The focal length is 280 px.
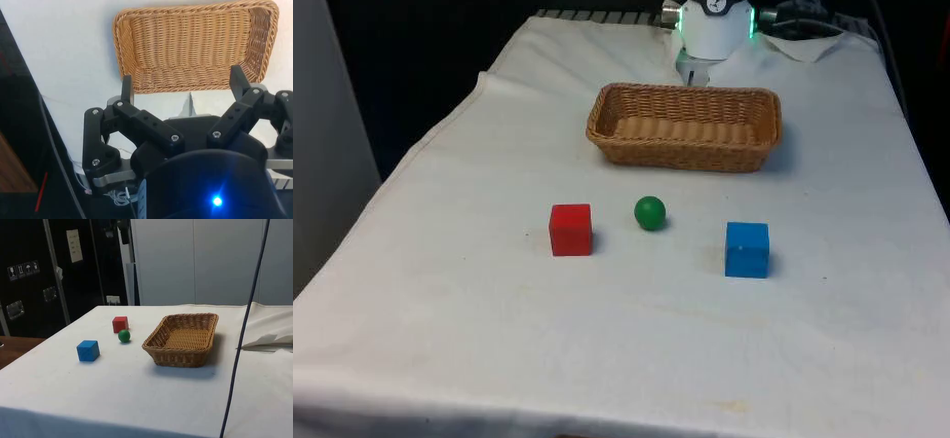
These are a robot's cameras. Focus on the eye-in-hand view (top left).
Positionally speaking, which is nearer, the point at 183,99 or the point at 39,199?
the point at 183,99

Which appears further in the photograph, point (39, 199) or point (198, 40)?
point (39, 199)

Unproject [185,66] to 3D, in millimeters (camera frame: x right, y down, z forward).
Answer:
(86, -107, 624)

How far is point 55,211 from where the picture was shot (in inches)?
44.77

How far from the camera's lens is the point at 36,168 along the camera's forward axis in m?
1.170

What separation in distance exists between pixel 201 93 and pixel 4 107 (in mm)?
1215

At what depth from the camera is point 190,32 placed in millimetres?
562

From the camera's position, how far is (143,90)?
0.609 m

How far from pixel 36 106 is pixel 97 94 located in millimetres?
887

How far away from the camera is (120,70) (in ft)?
1.851

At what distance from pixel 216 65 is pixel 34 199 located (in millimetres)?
936

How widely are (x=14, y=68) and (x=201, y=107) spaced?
1333 millimetres

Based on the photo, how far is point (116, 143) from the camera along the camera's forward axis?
84.8 cm

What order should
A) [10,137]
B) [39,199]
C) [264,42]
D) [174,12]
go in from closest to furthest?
[174,12], [264,42], [39,199], [10,137]

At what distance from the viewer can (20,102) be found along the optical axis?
1513 millimetres

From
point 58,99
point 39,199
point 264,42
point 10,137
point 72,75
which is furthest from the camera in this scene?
point 10,137

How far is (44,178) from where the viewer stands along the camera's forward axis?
119.7 centimetres

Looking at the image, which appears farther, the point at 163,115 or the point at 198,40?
the point at 163,115

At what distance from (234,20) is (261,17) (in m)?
0.049

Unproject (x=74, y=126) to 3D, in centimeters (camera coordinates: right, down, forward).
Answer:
(-20.8, 3.6, 79.7)

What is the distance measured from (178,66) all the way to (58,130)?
0.405m

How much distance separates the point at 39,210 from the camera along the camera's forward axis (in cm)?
113.4

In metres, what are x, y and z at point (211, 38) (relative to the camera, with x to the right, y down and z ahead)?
(0.131, -0.156, 0.573)
